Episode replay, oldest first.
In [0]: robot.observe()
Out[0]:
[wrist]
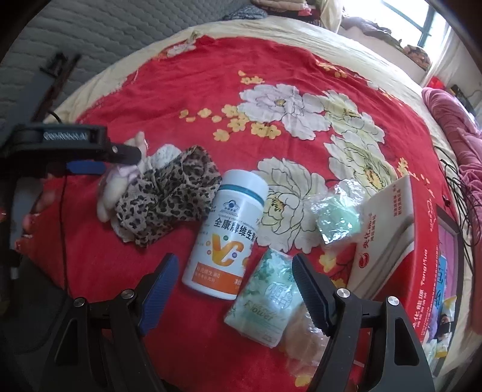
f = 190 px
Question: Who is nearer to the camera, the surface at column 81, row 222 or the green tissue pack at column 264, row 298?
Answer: the green tissue pack at column 264, row 298

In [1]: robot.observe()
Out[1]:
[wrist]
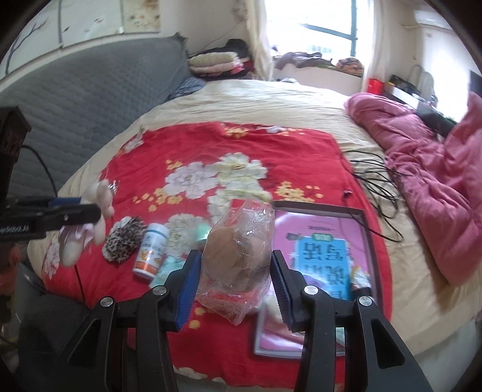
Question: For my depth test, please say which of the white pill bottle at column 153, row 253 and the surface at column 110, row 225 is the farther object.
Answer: the surface at column 110, row 225

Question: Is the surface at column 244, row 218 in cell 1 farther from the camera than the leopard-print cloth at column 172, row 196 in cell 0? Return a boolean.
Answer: false

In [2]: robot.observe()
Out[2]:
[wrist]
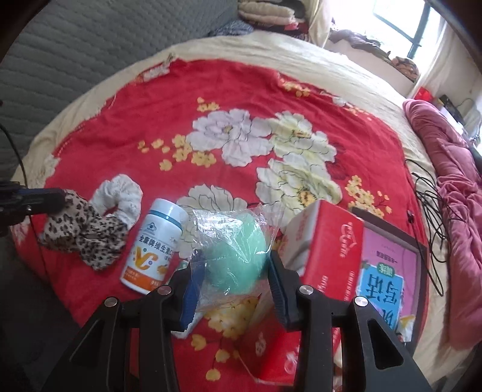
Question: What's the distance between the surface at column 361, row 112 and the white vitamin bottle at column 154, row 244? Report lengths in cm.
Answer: 64.5 cm

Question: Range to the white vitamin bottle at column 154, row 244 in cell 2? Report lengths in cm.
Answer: 18.3 cm

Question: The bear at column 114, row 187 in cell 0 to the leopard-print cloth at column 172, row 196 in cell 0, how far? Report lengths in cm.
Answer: 5.5 cm

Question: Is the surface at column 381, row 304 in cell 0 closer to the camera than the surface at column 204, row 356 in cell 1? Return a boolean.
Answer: true

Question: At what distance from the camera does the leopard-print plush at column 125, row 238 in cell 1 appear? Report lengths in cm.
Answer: 32.8 cm

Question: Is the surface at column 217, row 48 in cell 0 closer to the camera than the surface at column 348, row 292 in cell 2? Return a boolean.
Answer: false

